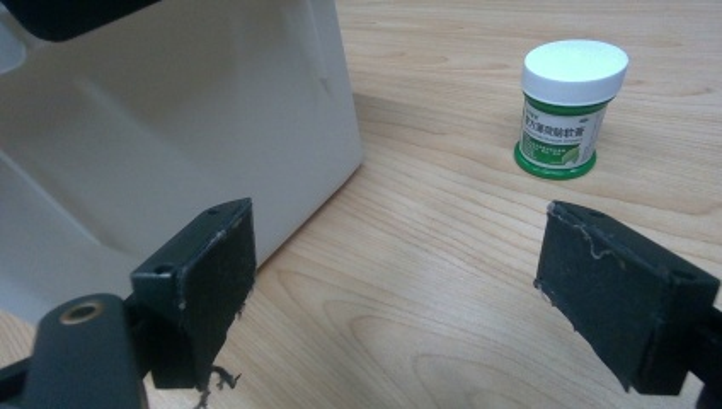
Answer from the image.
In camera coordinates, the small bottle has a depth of 15.7 cm.
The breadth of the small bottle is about 3.4 cm.
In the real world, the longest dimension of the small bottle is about 6.4 cm.
